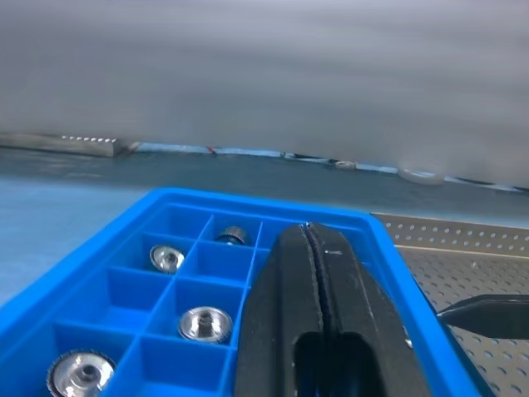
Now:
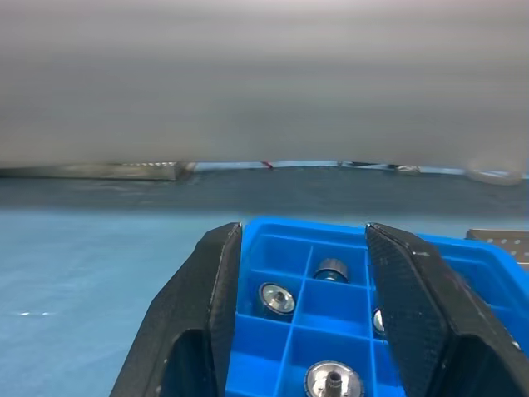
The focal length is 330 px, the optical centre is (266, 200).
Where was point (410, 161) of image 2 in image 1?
[348, 157]
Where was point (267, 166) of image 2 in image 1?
[210, 151]
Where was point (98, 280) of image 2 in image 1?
out of view
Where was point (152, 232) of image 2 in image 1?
[72, 200]
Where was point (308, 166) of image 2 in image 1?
[251, 155]
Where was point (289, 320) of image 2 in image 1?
[173, 273]
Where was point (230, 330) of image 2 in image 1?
on the gripper
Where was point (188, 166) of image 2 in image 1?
[132, 145]
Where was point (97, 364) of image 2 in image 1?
out of view
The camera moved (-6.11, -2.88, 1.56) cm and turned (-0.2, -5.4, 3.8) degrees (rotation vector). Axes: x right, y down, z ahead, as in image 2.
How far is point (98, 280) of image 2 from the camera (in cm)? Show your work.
Same point in image 1: out of view, so can't triangulate
Depth ≈ 32.5 cm
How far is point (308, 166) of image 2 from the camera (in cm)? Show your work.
Same point in image 1: (251, 155)
Lens distortion: small
With the camera's turn undone = (251, 155) rotated by (0.2, 5.4, -3.8) degrees = (279, 154)
Shift in x = 279 - 308 = -29 px
Pixels from centre = 279 - 266 = 13 px
Depth = (focal length * move right - pixels from centre * move ahead) / shift = (330 * (-6.11) - 13 * 1.56) / (-29) = (-2016.3 - 20.28) / (-29) = -2036.58 / (-29) = 70.2 cm
